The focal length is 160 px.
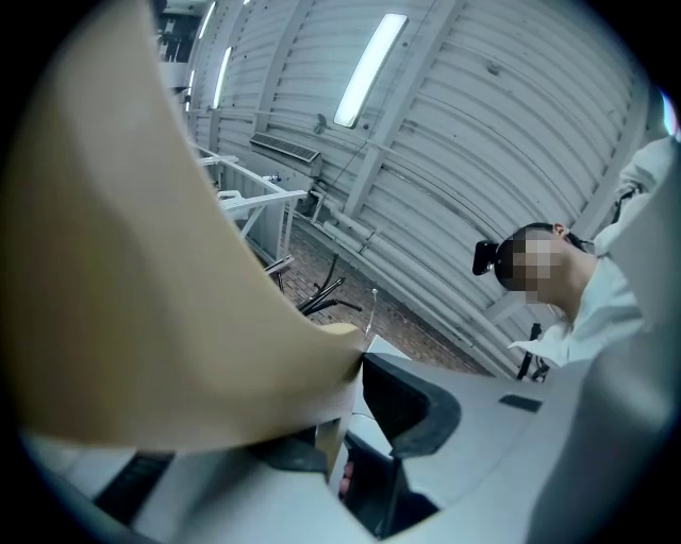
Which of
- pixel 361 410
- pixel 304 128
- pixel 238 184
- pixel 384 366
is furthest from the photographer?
pixel 304 128

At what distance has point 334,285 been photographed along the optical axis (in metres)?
0.752

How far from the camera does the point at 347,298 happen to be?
139.4cm

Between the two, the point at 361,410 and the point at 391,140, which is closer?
the point at 361,410

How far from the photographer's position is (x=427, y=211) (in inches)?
54.17

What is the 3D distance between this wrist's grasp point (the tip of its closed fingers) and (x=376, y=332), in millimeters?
1237

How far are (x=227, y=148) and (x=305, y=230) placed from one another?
274.4cm

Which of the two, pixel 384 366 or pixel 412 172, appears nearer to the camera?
pixel 384 366

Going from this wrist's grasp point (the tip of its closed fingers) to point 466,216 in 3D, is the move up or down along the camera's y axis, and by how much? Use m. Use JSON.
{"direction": "up", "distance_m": 0.577}

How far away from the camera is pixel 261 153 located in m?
1.818

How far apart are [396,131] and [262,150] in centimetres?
179.6

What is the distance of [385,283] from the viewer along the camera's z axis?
161.4 cm

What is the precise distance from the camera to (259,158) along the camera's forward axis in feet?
5.884

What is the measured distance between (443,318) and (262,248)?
71.29 inches

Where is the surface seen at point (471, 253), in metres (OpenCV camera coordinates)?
(1.228, -0.203, 1.284)

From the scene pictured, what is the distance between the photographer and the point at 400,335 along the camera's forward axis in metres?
1.304

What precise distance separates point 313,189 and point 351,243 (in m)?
0.785

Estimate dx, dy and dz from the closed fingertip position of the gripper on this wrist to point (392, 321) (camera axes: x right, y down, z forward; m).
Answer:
(0.435, 0.370, 1.273)

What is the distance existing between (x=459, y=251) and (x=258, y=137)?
2940 millimetres

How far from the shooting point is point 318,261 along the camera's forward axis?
5.191ft

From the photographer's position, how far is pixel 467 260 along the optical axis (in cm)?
133.6

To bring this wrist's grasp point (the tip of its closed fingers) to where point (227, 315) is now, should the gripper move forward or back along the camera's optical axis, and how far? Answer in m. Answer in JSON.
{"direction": "back", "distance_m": 0.064}

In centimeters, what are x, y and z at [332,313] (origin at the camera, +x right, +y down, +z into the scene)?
(-8.1, 30.9, 123.2)

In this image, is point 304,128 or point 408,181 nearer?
point 408,181

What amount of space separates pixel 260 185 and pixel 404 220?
1.343 metres

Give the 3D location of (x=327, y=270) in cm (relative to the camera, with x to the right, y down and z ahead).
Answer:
(-15.1, -4.1, 154.4)

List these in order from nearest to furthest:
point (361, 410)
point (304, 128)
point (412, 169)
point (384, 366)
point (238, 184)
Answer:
1. point (384, 366)
2. point (361, 410)
3. point (238, 184)
4. point (412, 169)
5. point (304, 128)
